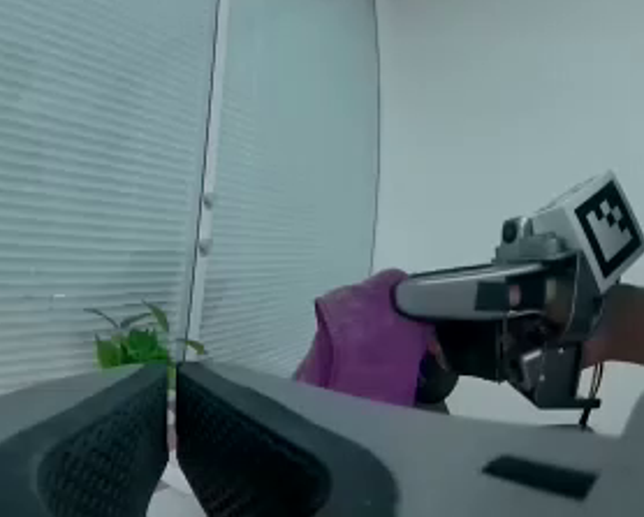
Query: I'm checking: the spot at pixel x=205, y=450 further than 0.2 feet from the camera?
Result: yep
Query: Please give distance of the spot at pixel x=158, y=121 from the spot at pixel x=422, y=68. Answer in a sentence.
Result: Between the spot at pixel x=158, y=121 and the spot at pixel x=422, y=68, the distance is 4.9 feet.
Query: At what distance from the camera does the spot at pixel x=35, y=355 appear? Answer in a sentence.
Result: In camera coordinates, the spot at pixel x=35, y=355 has a depth of 1.6 feet.
